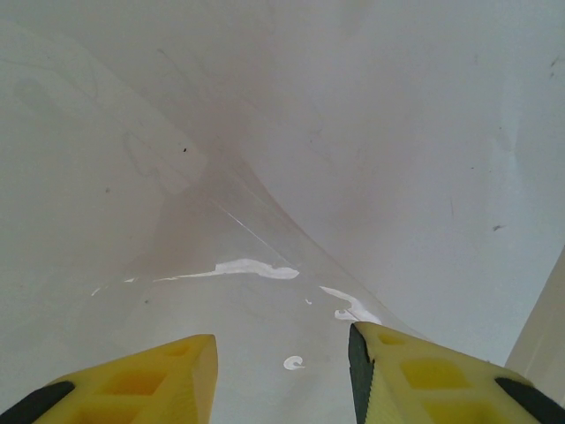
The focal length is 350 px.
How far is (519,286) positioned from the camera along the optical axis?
0.143 metres

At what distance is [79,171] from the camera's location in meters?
0.104

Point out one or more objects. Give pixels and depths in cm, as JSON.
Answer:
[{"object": "files", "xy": [238, 302], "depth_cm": 12.5}]

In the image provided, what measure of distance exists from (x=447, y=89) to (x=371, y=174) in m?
0.037

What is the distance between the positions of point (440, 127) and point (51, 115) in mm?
121

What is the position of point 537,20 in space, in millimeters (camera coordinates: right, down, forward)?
(84, -62, 111)

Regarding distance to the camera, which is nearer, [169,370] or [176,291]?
[169,370]

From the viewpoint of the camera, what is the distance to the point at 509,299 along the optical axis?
14.4 centimetres

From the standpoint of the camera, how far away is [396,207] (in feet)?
0.405

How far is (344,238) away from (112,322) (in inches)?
3.42

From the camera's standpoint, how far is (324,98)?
10.9 centimetres

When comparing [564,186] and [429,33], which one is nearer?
[429,33]

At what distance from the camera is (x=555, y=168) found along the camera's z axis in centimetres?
12.9

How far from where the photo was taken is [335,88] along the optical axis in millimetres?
108

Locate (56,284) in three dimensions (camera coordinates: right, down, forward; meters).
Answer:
(-0.073, 0.024, 0.113)

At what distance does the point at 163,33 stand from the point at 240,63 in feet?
0.074

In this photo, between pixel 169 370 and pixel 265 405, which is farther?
pixel 265 405

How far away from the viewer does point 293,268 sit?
0.409 feet
